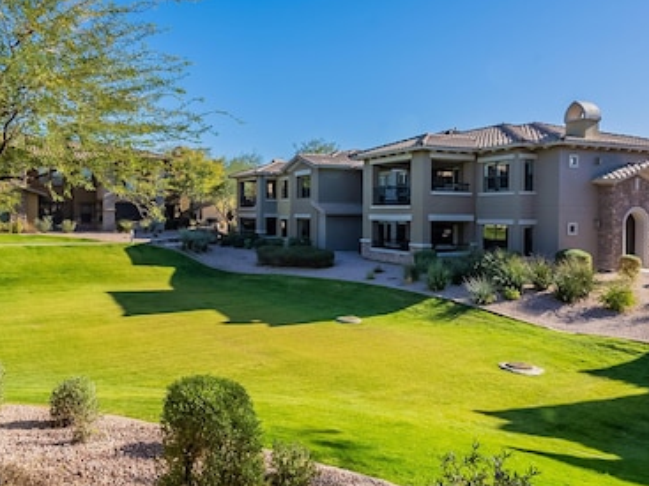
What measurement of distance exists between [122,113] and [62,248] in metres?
28.7

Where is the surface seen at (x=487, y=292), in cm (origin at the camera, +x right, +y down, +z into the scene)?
(606, 185, 2189)

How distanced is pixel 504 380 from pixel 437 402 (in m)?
2.91

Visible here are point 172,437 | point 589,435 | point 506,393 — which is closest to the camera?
point 172,437

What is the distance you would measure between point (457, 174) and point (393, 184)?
383 cm

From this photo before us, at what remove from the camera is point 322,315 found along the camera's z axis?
21.2 metres

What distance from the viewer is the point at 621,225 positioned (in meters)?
28.2

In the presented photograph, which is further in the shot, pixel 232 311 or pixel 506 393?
pixel 232 311

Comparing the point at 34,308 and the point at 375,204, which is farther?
the point at 375,204

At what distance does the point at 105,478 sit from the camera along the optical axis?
535cm

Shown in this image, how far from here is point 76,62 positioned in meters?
7.06

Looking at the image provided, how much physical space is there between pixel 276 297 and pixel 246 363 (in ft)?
37.2

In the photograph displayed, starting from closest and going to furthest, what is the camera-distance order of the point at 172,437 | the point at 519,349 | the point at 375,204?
the point at 172,437
the point at 519,349
the point at 375,204

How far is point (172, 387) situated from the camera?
14.4 feet

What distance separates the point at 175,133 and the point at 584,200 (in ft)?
82.1

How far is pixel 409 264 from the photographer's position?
97.8 ft

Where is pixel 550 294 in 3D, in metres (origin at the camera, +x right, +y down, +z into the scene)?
(8.49, 1.91, 22.30)

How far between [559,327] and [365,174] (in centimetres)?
1902

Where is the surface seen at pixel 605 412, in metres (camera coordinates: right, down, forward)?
(5.71, 3.49, 12.36)

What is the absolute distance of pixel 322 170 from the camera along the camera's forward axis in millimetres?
38886

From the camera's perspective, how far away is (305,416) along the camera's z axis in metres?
8.98

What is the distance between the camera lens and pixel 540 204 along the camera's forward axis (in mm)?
28770

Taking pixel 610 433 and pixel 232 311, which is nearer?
pixel 610 433
